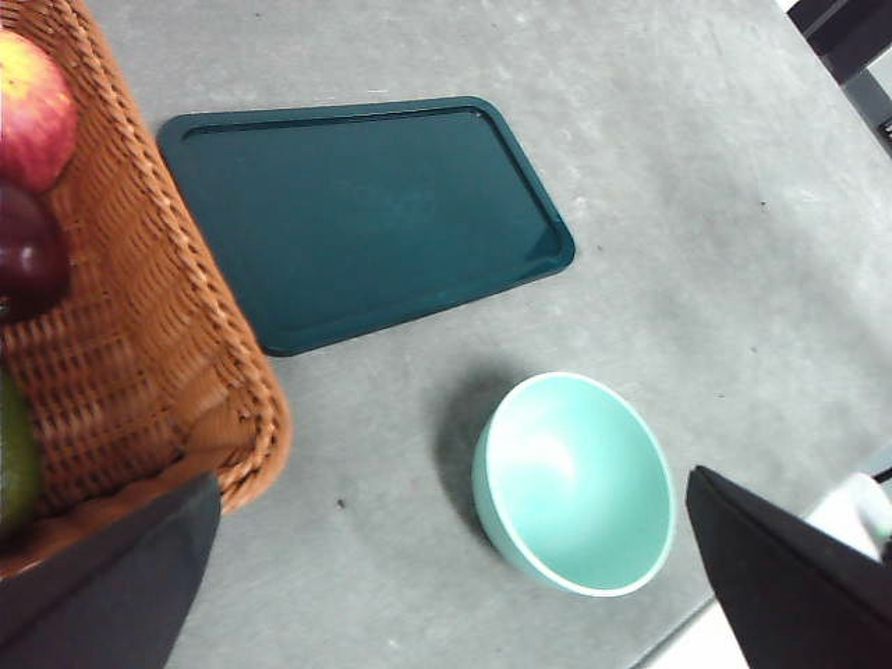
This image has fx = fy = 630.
If the image is revealed gradually from the bottom up, which of the red-orange apple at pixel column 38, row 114 or the dark maroon fruit at pixel column 35, row 265 appears last?
[A] the dark maroon fruit [B] the red-orange apple
-> B
To push the red-orange apple off the nearer of the photo's left and right edges, which side of it do I poke, right or left?
[A] left [B] right
-> B
To set a sponge in the same half of the image as the red-orange apple, should the robot put it in the right or left half?
[A] left [B] right
-> A
